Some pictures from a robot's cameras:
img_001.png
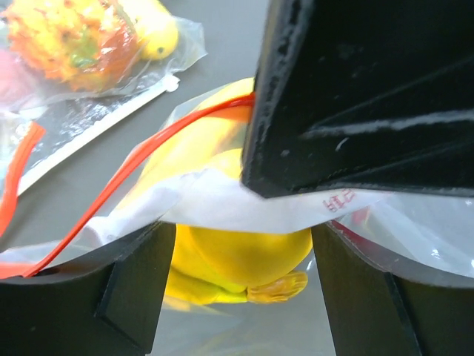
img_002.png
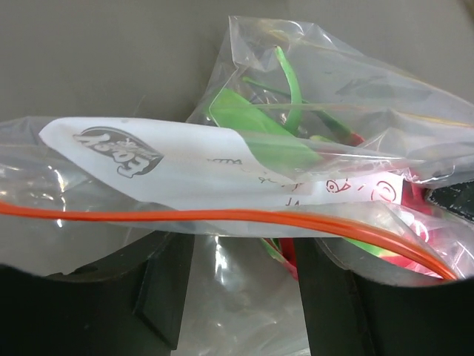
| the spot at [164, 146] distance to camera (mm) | 91 |
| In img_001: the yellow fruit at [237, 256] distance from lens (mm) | 142 |
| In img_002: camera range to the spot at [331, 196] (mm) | 109 |
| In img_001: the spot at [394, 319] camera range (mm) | 65 |
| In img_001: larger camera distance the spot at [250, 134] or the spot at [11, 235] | spot at [11, 235] |
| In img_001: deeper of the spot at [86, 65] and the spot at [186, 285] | spot at [86, 65] |
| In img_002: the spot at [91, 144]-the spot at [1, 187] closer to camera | spot at [91, 144] |
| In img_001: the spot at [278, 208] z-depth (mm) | 96 |
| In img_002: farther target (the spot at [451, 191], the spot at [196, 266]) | spot at [196, 266] |
